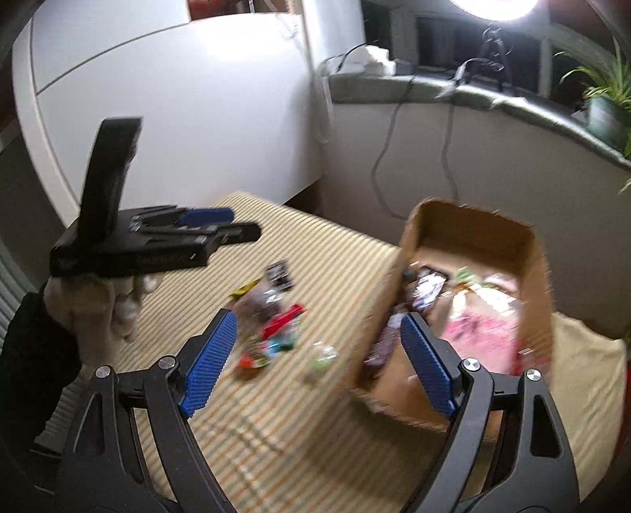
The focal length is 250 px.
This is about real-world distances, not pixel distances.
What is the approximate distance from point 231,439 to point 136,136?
0.259 metres

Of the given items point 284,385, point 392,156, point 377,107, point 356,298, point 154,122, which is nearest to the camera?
point 284,385

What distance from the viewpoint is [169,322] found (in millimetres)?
278

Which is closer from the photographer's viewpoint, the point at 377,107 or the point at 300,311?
the point at 300,311

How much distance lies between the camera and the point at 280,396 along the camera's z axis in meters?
0.207

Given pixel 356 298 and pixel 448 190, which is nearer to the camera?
pixel 356 298

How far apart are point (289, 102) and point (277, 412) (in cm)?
63.6

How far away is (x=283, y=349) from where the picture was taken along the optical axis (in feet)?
0.798

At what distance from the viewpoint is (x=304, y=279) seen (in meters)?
0.307

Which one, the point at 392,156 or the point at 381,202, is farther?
the point at 381,202

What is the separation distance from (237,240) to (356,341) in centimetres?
15.3

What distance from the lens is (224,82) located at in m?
0.386

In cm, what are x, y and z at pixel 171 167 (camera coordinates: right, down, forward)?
(-28.0, -17.0, 39.3)

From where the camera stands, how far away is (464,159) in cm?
43.0

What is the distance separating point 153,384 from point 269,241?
0.317 meters

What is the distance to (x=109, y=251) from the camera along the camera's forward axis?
4.22 inches

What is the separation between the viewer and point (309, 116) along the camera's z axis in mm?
603

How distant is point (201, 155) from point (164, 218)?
0.994ft

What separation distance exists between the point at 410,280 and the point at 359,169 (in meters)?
0.466

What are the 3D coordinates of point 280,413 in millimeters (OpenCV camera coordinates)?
(-33, 147, 195)

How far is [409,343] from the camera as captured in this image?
99 mm

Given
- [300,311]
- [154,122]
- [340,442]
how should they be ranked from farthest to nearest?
[154,122] → [300,311] → [340,442]

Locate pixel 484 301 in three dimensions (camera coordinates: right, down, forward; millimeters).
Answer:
(166, 46, 196)
